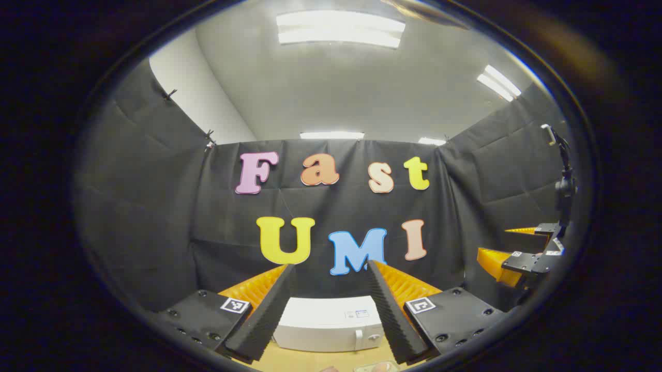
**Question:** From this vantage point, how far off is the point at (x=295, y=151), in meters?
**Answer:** Estimated at 1.214 meters.

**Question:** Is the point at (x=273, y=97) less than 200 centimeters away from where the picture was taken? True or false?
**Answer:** false

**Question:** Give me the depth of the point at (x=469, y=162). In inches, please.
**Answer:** Looks like 31.8 inches.

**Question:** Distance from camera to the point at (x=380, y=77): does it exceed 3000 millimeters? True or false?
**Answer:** false

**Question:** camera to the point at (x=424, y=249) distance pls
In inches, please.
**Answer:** I'd say 38.3 inches.

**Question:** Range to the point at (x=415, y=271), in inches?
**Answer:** Somewhere near 36.2 inches.

